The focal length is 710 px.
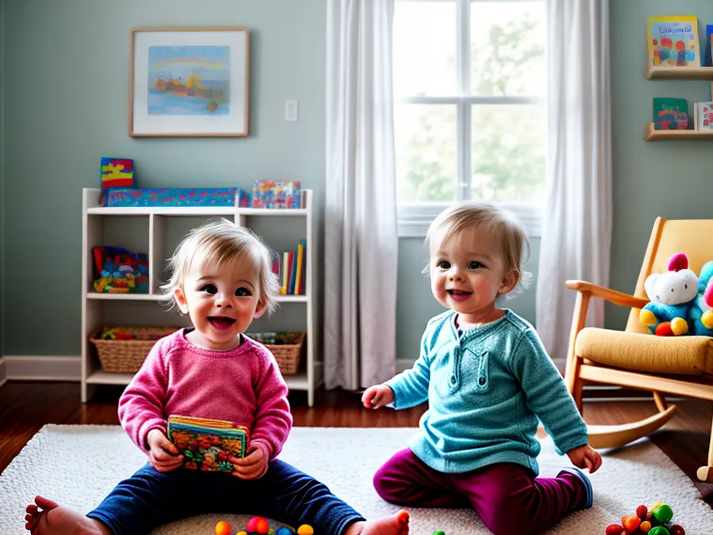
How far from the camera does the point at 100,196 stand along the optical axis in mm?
3163

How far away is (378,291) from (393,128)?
735 mm

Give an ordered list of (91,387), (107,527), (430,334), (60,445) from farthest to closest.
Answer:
1. (91,387)
2. (60,445)
3. (430,334)
4. (107,527)

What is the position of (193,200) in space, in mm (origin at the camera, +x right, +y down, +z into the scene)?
(-716, -292, 3080)

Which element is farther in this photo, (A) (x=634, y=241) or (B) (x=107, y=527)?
(A) (x=634, y=241)

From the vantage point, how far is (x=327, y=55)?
3219 millimetres

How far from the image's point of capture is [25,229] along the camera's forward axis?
3.30 meters

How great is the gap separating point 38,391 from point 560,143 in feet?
8.42

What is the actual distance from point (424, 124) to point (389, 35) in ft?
1.48

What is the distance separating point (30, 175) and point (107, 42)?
720 mm

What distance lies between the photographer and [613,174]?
129 inches

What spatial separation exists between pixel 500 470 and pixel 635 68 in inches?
90.3

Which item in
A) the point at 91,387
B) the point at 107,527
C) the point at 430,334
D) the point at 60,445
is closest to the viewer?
the point at 107,527

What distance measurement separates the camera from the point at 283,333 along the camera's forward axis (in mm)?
3245

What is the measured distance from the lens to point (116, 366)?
304cm

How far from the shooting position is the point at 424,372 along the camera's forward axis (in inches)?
76.8

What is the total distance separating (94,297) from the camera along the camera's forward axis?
3.03 metres

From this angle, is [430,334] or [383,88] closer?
[430,334]

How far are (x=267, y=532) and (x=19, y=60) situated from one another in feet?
8.70

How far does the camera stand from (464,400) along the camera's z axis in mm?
1772

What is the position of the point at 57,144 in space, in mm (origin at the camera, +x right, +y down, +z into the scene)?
(-1407, -579, 3297)

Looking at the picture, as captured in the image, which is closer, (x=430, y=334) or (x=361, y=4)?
(x=430, y=334)

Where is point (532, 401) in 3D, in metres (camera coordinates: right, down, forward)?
(0.43, 0.33, 1.76)
